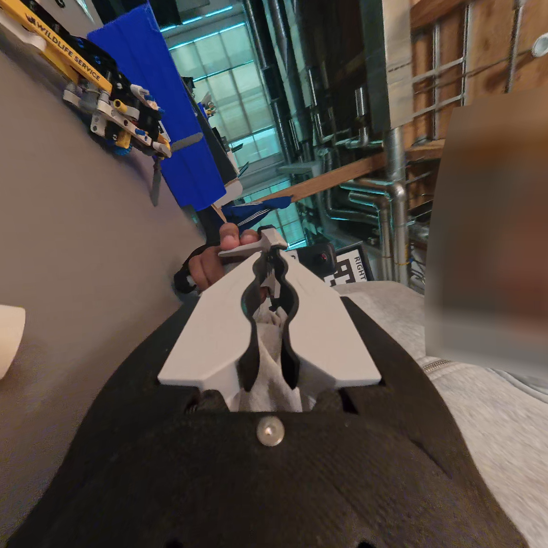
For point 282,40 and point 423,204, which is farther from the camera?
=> point 282,40
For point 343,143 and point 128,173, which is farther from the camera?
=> point 343,143
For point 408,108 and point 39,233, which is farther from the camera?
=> point 408,108
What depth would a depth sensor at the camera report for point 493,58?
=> approximately 2.05 metres
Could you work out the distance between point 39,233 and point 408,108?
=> approximately 3.12 metres
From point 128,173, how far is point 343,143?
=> approximately 4.11 metres
